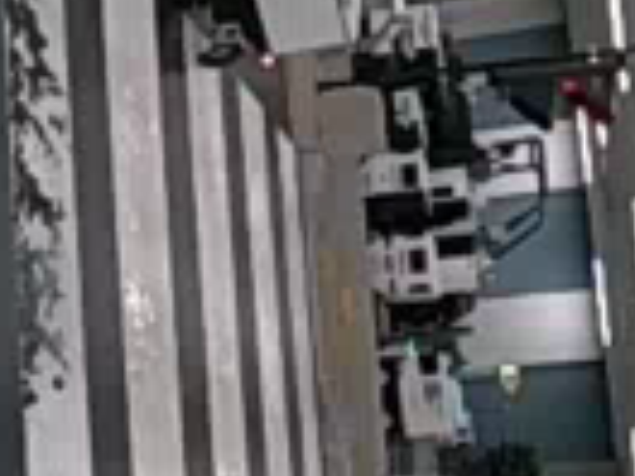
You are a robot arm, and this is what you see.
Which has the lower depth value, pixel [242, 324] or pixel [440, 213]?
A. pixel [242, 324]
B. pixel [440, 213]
A
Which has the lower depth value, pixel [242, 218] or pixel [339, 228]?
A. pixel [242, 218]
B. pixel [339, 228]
A
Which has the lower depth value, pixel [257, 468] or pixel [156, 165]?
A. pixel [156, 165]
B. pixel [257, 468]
A
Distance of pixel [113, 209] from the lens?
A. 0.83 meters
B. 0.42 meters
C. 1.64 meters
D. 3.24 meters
D
